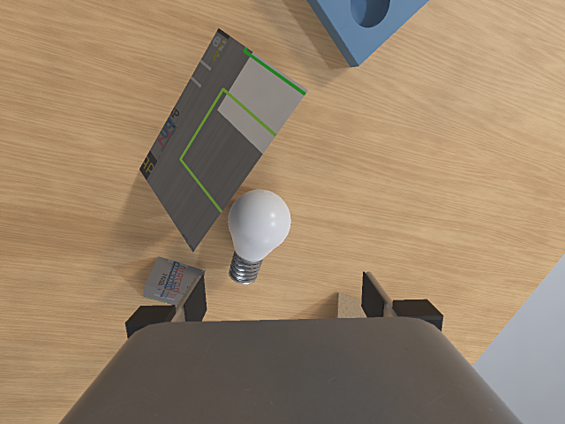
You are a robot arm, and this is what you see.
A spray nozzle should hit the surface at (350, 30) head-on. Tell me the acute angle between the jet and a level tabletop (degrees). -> 90
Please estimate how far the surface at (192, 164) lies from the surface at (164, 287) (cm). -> 10.8
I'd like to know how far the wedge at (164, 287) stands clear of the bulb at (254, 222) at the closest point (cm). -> 2.9
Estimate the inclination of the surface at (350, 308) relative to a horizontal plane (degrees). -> 55
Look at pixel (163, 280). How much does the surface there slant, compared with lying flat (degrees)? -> 90
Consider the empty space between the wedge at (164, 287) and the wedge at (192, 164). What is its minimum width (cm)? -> 6.4
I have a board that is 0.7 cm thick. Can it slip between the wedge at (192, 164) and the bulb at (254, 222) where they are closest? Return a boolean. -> true
